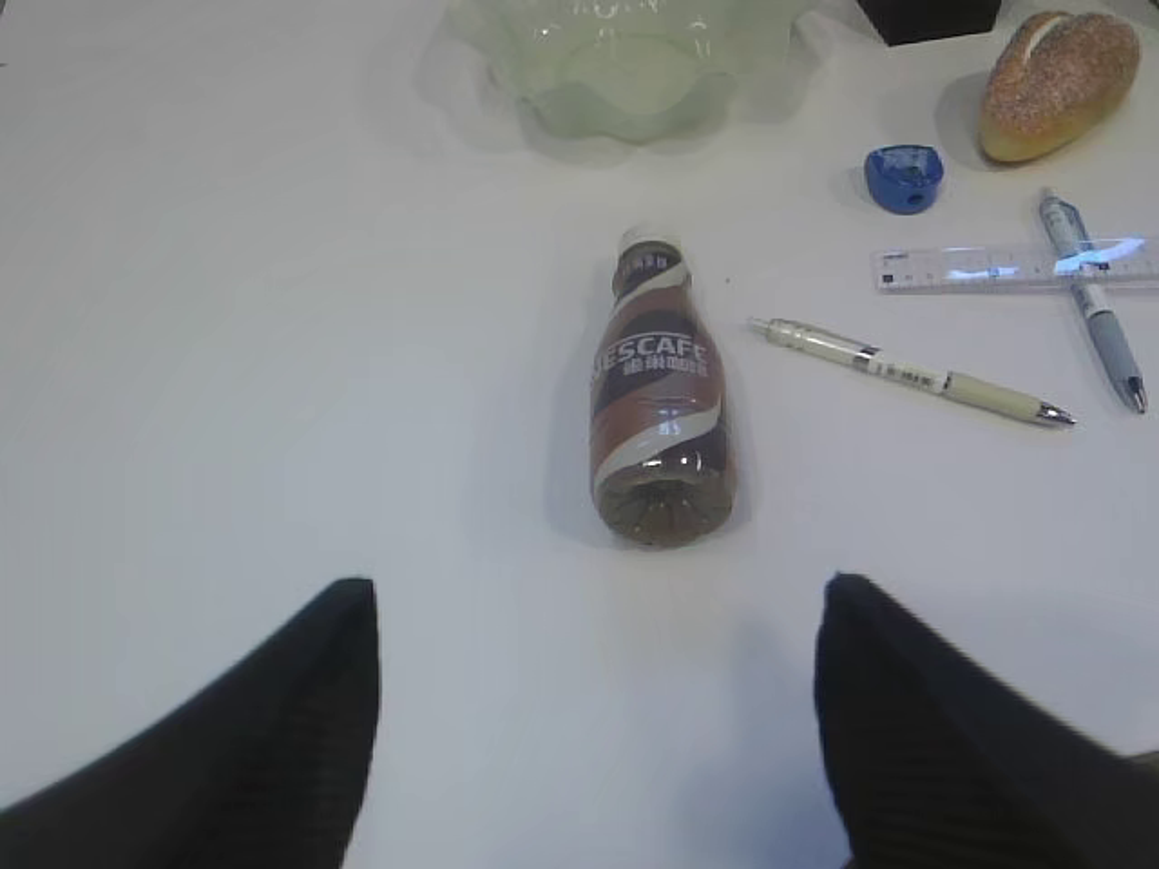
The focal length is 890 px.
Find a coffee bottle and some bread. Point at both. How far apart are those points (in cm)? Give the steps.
Coffee bottle: at (661, 444), depth ≈ 33.0 cm
Bread: at (1063, 73), depth ≈ 46.4 cm
Difference in the image plane ≈ 28.8 cm
Depth difference = 46.4 − 33.0 = 13.4 cm
Distance = √(difference in the image plane² + depth difference²) = √(28.8² + 13.4²) = 31.8 cm
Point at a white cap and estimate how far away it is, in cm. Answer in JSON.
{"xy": [645, 230], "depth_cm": 43.5}
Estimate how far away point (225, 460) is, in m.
0.413
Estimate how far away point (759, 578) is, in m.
0.361
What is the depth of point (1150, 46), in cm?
56.6
